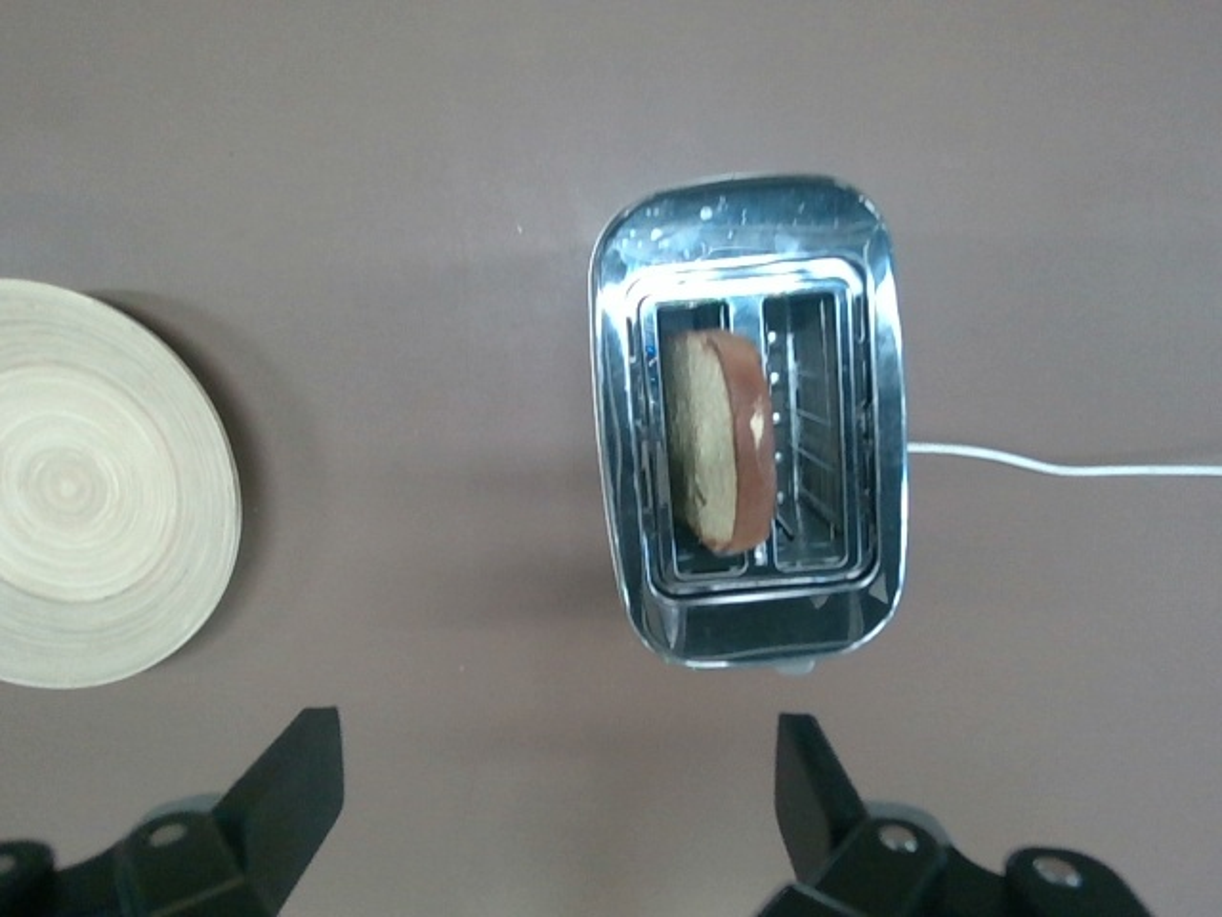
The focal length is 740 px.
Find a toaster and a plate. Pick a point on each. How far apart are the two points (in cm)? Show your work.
Toaster: pixel (749, 230), depth ≈ 35.2 cm
Plate: pixel (96, 505), depth ≈ 56.5 cm
Offset in the image plane ≈ 48.7 cm
Depth offset = 56.5 - 35.2 = 21.3 cm
Distance = √(offset in the image plane² + depth offset²) = √(48.7² + 21.3²) = 53.2 cm
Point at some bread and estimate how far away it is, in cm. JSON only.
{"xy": [716, 440], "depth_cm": 33.6}
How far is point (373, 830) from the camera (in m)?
0.611
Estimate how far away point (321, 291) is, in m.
0.542
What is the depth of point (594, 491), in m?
0.562
